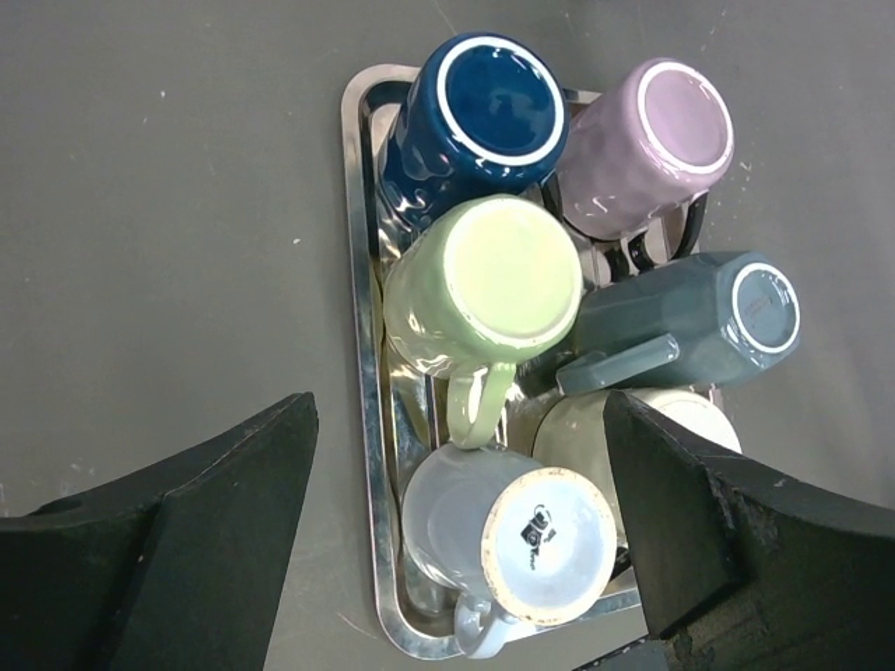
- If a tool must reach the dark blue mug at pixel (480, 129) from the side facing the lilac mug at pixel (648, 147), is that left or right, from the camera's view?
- Right.
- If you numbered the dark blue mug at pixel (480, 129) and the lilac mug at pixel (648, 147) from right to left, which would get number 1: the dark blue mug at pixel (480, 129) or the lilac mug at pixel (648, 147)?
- The lilac mug.
